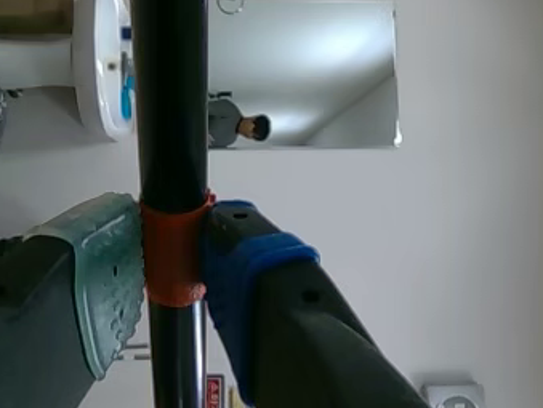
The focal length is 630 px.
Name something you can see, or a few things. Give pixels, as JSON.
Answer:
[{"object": "black rod", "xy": [164, 13]}]

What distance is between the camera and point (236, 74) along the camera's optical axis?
101.79 inches

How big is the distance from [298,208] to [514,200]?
888 mm

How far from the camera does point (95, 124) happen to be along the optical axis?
226.1cm

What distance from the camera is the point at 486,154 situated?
2.62m

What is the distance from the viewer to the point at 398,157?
2.60 m

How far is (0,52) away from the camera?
2135 mm

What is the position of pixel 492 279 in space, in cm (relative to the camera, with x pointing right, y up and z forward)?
(89.5, -30.7, 260.8)

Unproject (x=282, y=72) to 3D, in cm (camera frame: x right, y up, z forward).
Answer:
(4.3, 54.2, 259.9)

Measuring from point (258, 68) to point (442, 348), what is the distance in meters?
1.37

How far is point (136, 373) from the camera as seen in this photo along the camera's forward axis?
2.49m

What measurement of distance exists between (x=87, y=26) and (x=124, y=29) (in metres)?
0.36

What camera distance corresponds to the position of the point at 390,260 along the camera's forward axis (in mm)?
2584

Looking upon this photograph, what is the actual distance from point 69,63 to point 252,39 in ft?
2.52

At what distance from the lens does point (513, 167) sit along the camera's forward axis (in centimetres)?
263.1
